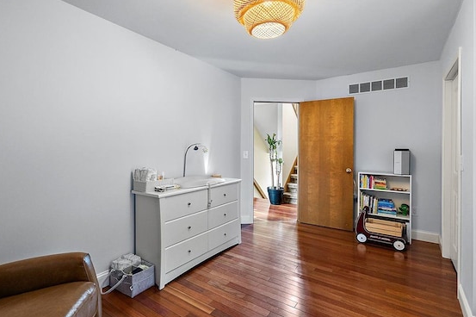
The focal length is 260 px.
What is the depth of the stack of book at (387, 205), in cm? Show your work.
Edges: (377, 209), (396, 209)
True size ~ 26.1 cm
Apparent size = 396 - 377 = 19 px
Depth = focal length * true size / apparent size = 260 * 26.1 / 19 = 357.2 cm
